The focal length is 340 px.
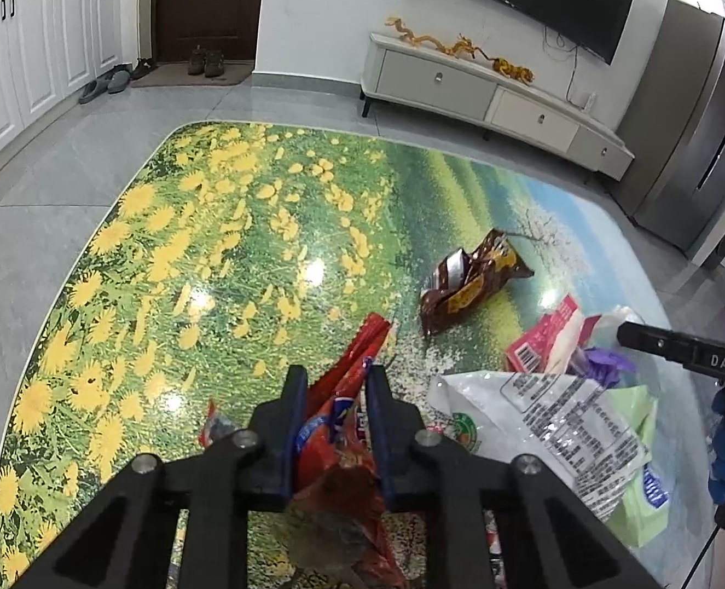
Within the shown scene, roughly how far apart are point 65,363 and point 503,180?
435 mm

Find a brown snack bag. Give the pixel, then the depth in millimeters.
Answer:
(468, 290), 192 millimeters

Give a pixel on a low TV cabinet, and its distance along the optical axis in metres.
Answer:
[479, 87], 1.382 metres

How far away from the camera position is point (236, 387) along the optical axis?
154 mm

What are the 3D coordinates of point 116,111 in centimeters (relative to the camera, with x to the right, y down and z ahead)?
(-127.5, -96.5, 121.4)

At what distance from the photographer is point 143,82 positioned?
148.6 cm

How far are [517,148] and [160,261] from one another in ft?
7.095

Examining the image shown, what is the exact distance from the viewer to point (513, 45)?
1370 mm

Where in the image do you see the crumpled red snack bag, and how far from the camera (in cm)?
[342,400], 10.4 cm

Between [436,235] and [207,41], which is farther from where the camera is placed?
[207,41]

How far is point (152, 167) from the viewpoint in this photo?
0.245 m

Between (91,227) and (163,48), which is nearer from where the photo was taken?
(91,227)

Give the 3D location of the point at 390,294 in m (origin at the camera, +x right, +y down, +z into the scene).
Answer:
(0.018, 0.000, 0.212)

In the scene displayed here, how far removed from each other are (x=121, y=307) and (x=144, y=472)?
0.466 feet

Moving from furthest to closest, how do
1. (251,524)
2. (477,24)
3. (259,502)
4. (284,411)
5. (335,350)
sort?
(477,24) → (335,350) → (251,524) → (284,411) → (259,502)

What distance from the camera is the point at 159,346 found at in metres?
0.156

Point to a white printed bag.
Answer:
[550, 421]

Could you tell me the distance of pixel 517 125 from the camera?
1.532 m

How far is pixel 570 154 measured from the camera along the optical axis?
1.642 m

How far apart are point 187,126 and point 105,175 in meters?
0.968

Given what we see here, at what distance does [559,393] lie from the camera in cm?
14.0
